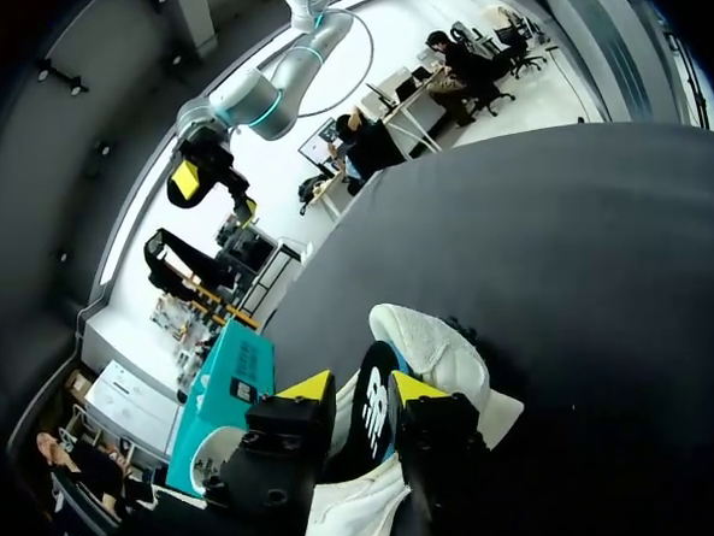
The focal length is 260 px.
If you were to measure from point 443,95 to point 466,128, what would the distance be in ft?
1.65

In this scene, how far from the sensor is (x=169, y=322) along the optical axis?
2.70m

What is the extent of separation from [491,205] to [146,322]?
155.96 inches

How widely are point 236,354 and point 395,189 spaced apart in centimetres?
55.0

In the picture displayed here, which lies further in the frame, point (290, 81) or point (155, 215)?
point (155, 215)

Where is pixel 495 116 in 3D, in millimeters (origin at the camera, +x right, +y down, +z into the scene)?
(1529, -1716, 2162)

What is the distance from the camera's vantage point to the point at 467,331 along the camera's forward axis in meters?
0.20

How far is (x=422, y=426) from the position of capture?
0.07 meters

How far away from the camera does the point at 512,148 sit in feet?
1.03

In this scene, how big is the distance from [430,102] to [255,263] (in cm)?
331.0

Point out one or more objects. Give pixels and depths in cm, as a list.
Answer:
- dark grey cloth table (559, 259): 16.9 cm
- white fabric sneaker (448, 349): 11.7 cm
- teal cardboard shoebox (226, 384): 37.8 cm

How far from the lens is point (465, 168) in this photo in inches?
15.86

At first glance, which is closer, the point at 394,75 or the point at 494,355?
the point at 494,355

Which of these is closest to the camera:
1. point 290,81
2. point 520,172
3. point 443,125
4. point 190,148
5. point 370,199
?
point 190,148

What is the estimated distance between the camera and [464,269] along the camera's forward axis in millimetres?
267

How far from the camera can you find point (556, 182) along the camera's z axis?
210 millimetres

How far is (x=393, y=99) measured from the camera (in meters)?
2.73

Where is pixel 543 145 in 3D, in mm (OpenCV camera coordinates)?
(261, -177, 256)
